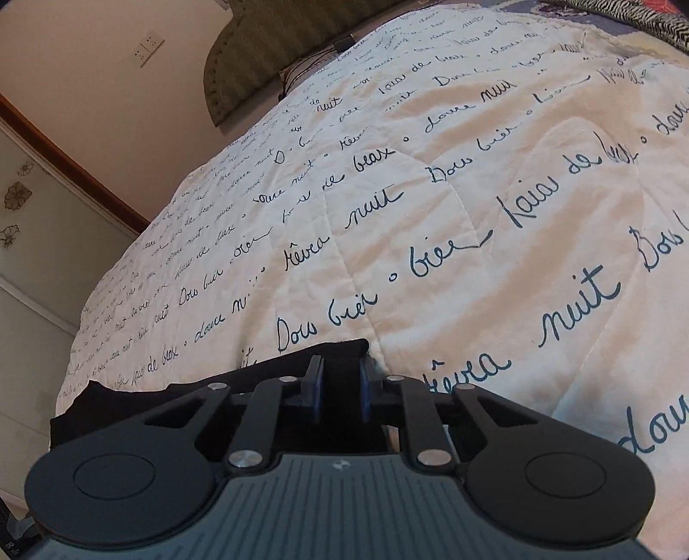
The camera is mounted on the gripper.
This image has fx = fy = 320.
Tell me the distance between the camera and the surface at (x=376, y=99). Report lengths in centimeters.
32.1

If I'm looking through this camera, how far away is the surface at (x=606, y=359), in centimeters?
9.4

What's the depth to the surface at (x=359, y=156), in centimeters?
27.1

